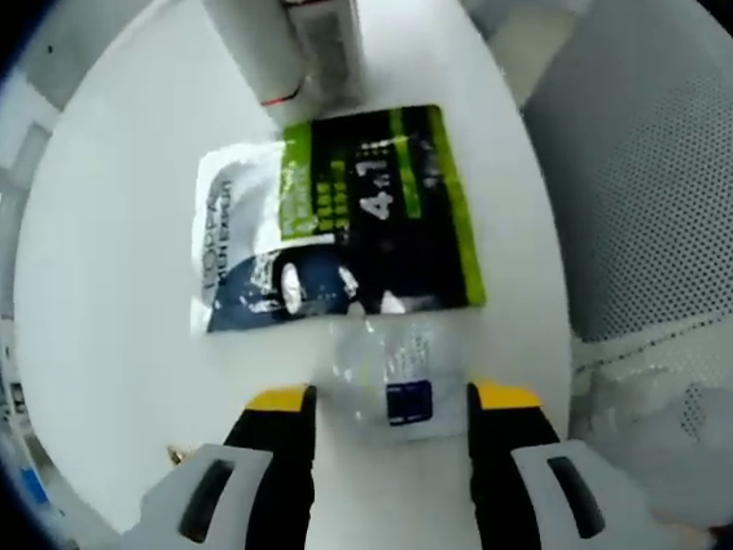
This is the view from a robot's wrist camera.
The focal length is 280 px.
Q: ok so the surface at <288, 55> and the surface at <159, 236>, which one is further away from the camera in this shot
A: the surface at <159, 236>
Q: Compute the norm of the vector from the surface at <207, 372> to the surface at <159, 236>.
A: approximately 0.099 metres
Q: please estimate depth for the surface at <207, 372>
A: approximately 0.134 metres
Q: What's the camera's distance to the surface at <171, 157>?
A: approximately 0.162 metres
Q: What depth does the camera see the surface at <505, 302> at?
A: approximately 0.123 metres
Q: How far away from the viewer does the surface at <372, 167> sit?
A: approximately 0.136 metres
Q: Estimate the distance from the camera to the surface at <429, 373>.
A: approximately 0.122 metres
